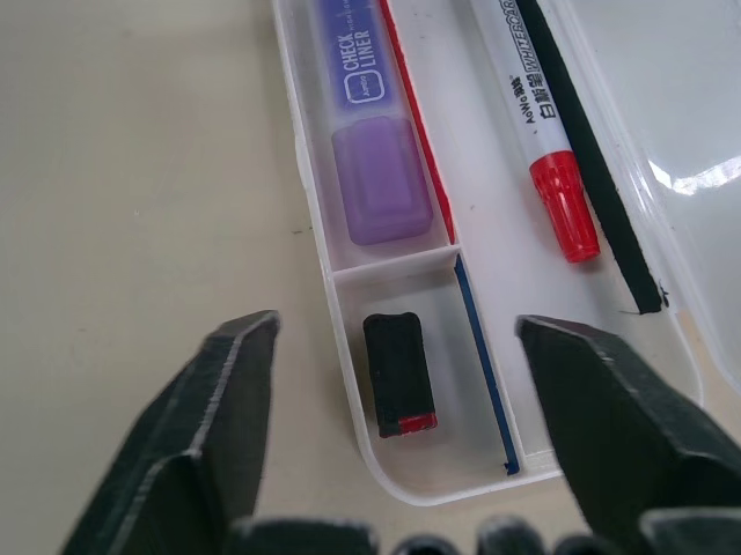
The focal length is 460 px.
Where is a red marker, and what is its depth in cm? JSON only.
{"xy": [545, 128], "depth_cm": 13.6}
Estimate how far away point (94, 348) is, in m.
0.133
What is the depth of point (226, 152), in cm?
15.2
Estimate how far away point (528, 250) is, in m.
0.138
